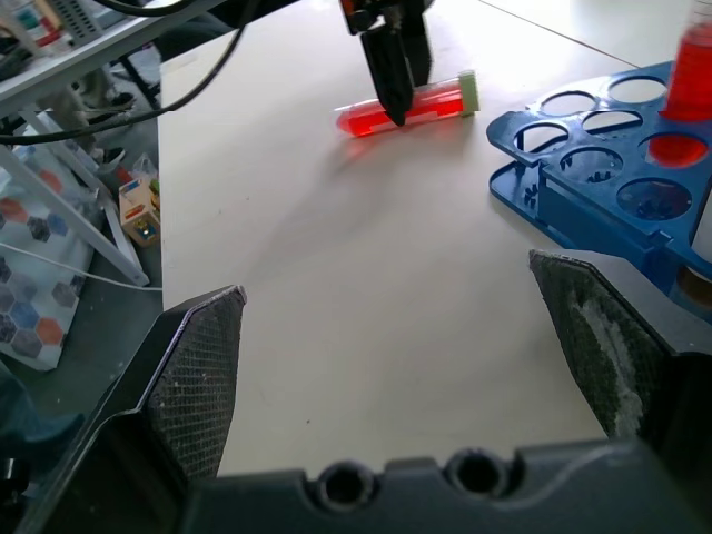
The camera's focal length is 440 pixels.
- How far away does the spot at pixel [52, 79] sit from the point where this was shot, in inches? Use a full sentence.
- In this image, the depth of the spot at pixel [52, 79] is roughly 39.1 in.
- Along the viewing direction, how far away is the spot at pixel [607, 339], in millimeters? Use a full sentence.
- The estimated depth of the spot at pixel [607, 339] from the camera is 71 mm.
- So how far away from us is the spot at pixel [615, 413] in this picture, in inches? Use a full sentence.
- The spot at pixel [615, 413] sits 2.8 in from the camera.
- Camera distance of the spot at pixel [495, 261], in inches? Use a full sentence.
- The distance from the camera to the spot at pixel [495, 261] is 9.9 in.
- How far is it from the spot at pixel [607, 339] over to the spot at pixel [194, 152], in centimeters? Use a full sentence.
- Measured in 3D, the distance from the spot at pixel [607, 339] to the spot at pixel [194, 152] is 41.9 cm.
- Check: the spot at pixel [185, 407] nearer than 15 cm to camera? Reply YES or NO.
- YES
